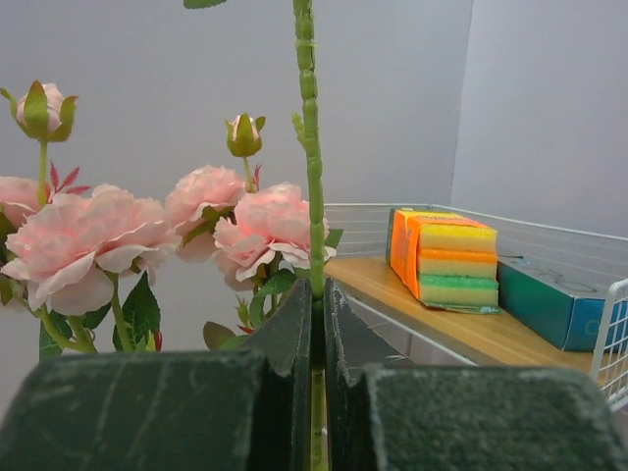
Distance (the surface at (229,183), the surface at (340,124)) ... 24.0 cm
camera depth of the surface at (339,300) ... 11.8 cm
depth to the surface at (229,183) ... 27.5 cm
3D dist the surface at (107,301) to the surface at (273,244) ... 9.0 cm
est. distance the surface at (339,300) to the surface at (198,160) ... 34.1 cm
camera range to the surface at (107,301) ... 18.4 cm
